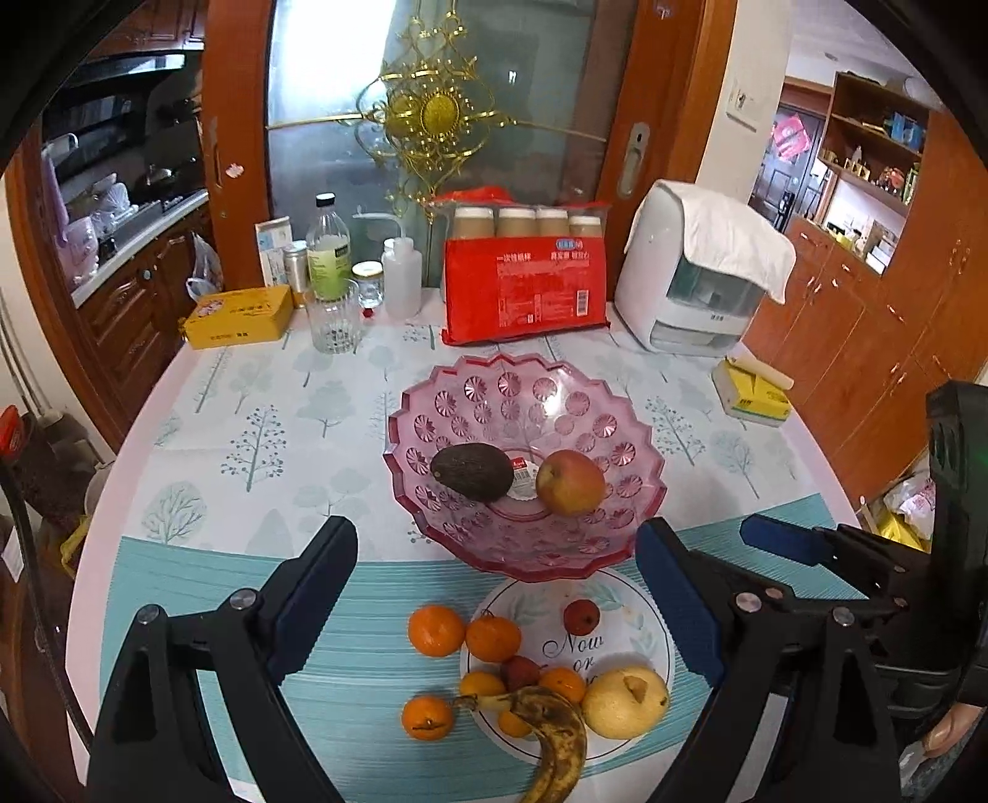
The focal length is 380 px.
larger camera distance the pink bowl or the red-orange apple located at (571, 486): the pink bowl
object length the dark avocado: 7.5 centimetres
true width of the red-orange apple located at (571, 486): 6.8 centimetres
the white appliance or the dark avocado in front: the dark avocado
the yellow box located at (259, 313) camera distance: 49.4 centimetres
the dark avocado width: 5.3 centimetres
